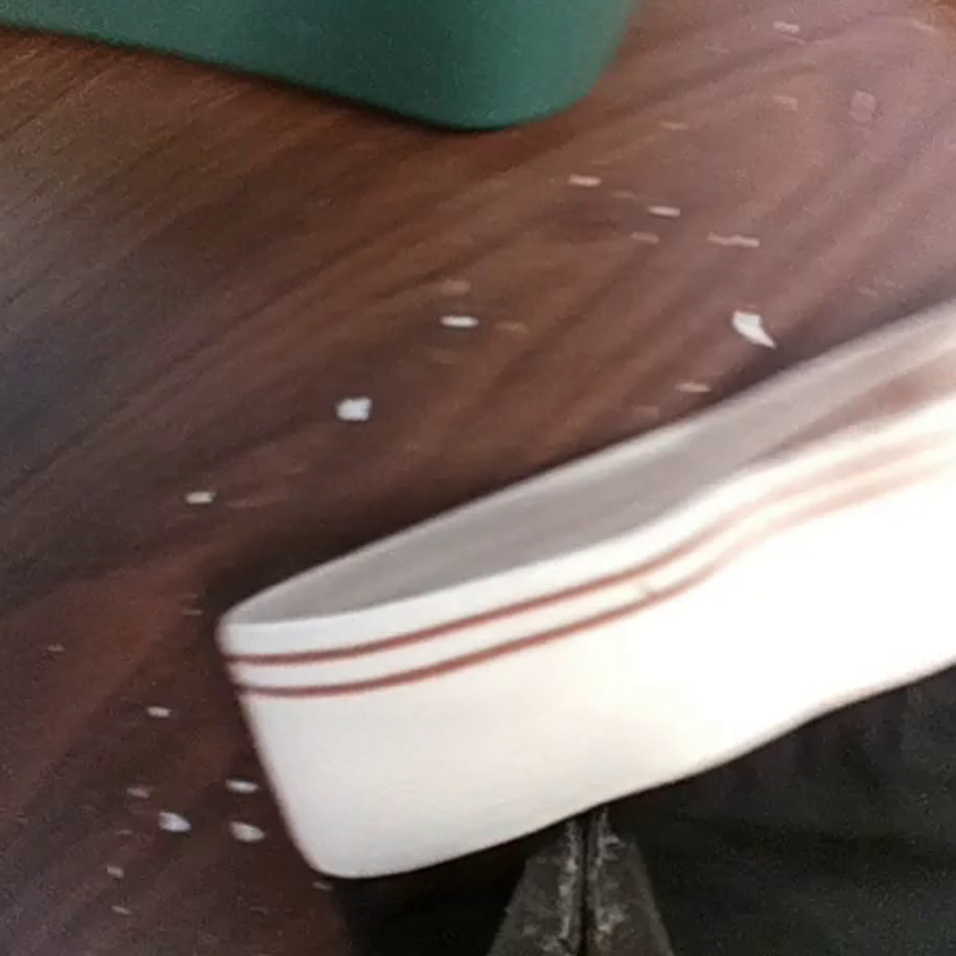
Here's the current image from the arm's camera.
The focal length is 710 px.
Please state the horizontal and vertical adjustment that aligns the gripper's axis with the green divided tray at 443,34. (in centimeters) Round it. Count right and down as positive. -2, -11
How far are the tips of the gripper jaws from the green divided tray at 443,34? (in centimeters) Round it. 12
